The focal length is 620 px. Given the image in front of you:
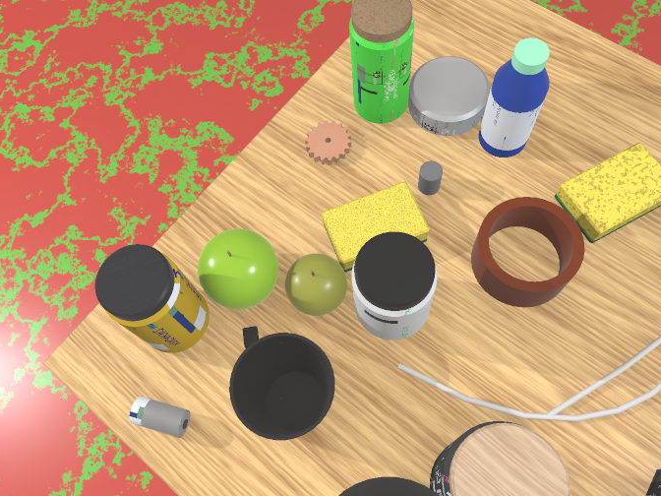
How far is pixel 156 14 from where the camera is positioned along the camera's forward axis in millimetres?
1701

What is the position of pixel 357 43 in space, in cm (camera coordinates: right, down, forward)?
(2.5, -19.2, 58.9)

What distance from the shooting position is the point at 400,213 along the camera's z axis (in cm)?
62.7

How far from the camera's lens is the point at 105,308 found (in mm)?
507

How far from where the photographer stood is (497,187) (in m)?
0.661

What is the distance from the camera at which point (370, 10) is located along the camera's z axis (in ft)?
1.885

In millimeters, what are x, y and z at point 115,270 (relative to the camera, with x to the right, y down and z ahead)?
(-180, 19, 518)

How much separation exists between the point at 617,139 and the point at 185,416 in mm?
526

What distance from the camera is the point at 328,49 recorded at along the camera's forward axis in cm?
161.3

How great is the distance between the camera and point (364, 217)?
62.8 centimetres

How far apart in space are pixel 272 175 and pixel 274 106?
0.918 metres

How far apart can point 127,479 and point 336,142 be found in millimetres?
910

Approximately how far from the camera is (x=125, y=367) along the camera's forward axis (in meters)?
0.616

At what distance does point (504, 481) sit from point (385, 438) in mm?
170

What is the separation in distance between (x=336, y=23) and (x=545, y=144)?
1.100m

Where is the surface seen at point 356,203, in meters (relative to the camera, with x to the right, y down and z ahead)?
(0.026, -0.045, 0.634)

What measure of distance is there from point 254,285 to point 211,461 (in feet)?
0.549

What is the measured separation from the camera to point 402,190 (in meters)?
0.636
